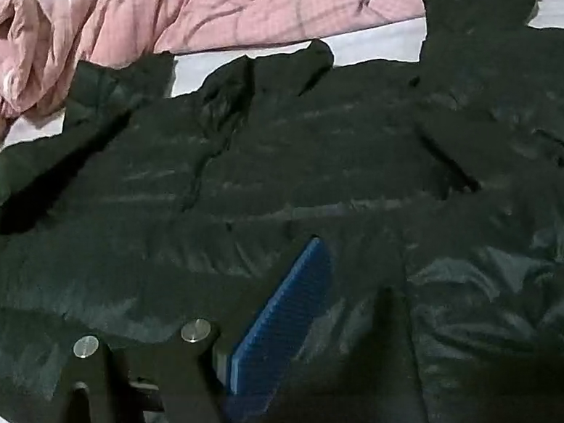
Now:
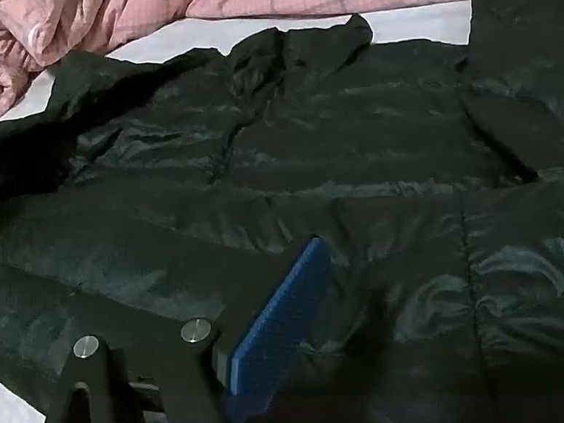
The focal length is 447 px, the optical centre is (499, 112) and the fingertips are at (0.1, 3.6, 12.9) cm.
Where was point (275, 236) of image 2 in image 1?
[235, 259]
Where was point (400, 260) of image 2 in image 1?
[343, 276]
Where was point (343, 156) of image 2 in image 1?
[301, 178]
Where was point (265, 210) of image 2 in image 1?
[225, 235]
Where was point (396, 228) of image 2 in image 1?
[341, 245]
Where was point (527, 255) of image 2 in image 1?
[459, 264]
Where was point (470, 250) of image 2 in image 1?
[407, 263]
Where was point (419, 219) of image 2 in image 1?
[361, 236]
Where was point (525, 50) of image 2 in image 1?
[473, 61]
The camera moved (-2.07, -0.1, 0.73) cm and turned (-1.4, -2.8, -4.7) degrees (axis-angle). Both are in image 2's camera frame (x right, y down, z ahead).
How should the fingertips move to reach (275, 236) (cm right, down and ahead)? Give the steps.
In image 1: (235, 259)
Lens distortion: too large to triangulate
Estimated depth ≈ 16.7 cm
Right of the camera ≈ -9.5 cm
Down from the camera ≈ 5.3 cm
Offset = (right, down, depth) − fingertips = (-9.5, 5.3, 16.7) − (0.1, 3.6, 12.9) = (-9.6, 1.7, 3.8) cm
If I closed now, would that point be between the fingertips? no
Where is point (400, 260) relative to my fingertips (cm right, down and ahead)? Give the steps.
In image 1: (343, 276)
Lens distortion: too large to triangulate
Estimated depth ≈ 15.7 cm
Right of the camera ≈ -3.7 cm
Down from the camera ≈ 5.5 cm
Offset = (right, down, depth) − fingertips = (-3.7, 5.5, 15.7) − (0.1, 3.6, 12.9) = (-3.8, 1.9, 2.8) cm
If I closed now, would that point be between the fingertips? no
